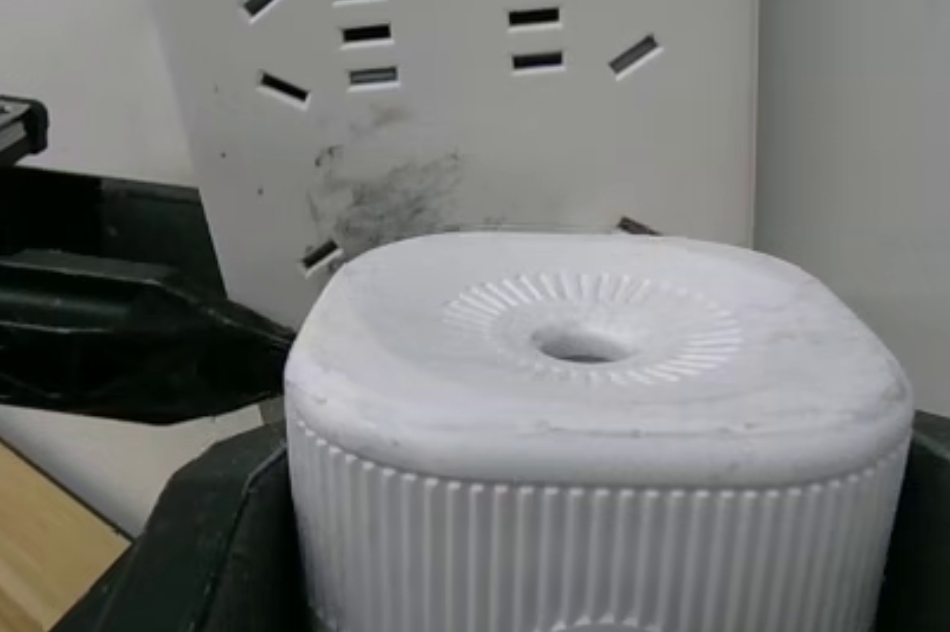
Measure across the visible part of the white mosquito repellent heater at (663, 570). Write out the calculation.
Real size ≈ 4.9 cm
Endpoints: (304, 570), (882, 570)
Apparent size = 882 - 304 = 578 px
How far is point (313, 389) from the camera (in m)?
0.074
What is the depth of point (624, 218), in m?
0.141
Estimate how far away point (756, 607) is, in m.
0.071
